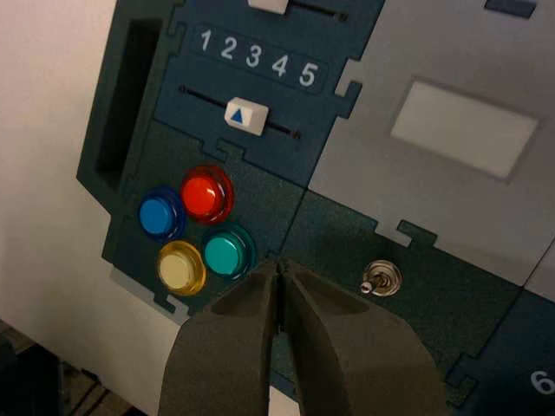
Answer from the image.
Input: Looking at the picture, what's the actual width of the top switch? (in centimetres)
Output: 1.7 centimetres
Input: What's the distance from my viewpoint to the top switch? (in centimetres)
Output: 16.9 centimetres
